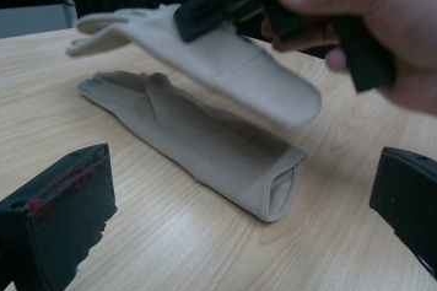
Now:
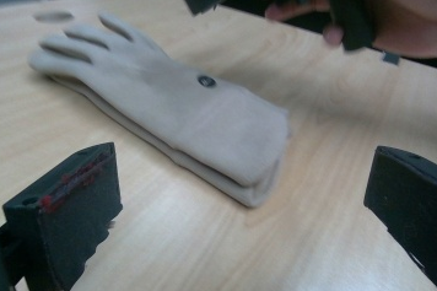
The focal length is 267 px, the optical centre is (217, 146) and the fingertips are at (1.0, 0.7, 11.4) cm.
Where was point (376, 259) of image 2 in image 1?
[389, 284]
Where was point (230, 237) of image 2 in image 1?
[245, 253]
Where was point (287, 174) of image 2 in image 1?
[302, 196]
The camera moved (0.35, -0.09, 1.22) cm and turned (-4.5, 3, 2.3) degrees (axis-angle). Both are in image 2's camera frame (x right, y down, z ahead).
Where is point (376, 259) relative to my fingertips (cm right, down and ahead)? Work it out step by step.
In image 1: (389, 284)
Lens distortion: small
Corrected for the turn = (389, 284) rotated by (4.5, -3, -2.3) degrees = (369, 248)
Shift in y = 248 - 259 = -11 px
Pixels from centre = 248 - 146 = 102 px
Depth = (focal length * move down - pixels from centre * move ahead) / shift = (267 * (-0.09) - 102 * 1.22) / (-11) = (-24.03 - 124.44) / (-11) = -148.47 / (-11) = 13.5 cm
Right of the camera = (x - centre x) * depth / focal length = (376 - 217) * 13.5 / 267 = 8.0 cm
Down from the camera = (y - centre y) * depth / focal length = (259 - 146) * 13.5 / 267 = 5.7 cm
From the fingertips = (right, down, depth) - fingertips = (8.0, 5.7, 13.5) - (1.0, 0.7, 11.4) = (7.0, 5.0, 2.1) cm
Between the fingers? no
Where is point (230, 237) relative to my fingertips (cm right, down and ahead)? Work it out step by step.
In image 1: (245, 253)
Lens distortion: small
Corrected for the turn = (245, 253) rotated by (4.5, -3, -2.3) degrees = (234, 228)
Shift in y = 228 - 237 = -9 px, too small to triangulate
Depth by eye ≈ 14.6 cm
Right of the camera = (x - centre x) * depth / focal length = (230 - 217) * 14.6 / 267 = 0.7 cm
Down from the camera = (y - centre y) * depth / focal length = (237 - 146) * 14.6 / 267 = 5.0 cm
From the fingertips = (right, down, depth) - fingertips = (0.7, 5.0, 14.6) - (1.0, 0.7, 11.4) = (-0.3, 4.3, 3.2) cm
Between the fingers? no
